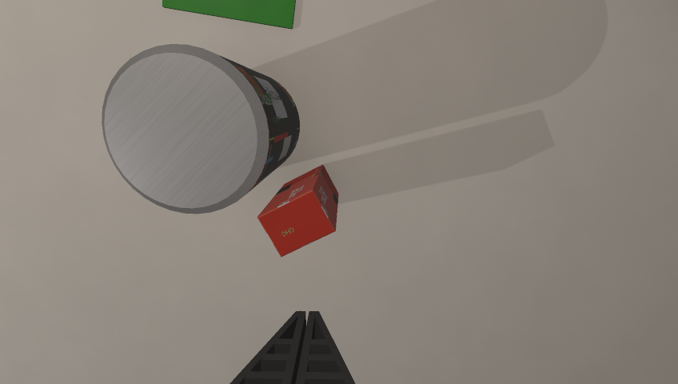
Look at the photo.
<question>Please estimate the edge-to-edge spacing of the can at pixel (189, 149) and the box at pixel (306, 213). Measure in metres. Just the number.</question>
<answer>0.014</answer>
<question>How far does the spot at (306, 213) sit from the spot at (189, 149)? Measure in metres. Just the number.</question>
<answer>0.066</answer>
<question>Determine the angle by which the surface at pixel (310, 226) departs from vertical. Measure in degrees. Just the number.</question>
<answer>90</answer>
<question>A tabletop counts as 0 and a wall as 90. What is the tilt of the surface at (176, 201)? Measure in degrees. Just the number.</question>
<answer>0</answer>
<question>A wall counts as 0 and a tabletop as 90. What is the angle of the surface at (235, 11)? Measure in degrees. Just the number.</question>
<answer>90</answer>
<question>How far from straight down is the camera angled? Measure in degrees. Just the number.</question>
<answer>14</answer>
